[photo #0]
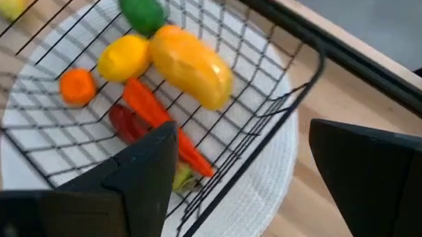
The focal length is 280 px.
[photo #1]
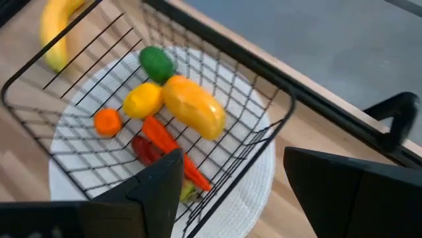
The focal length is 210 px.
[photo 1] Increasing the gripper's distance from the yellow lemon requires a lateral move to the right.
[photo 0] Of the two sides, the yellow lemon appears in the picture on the left.
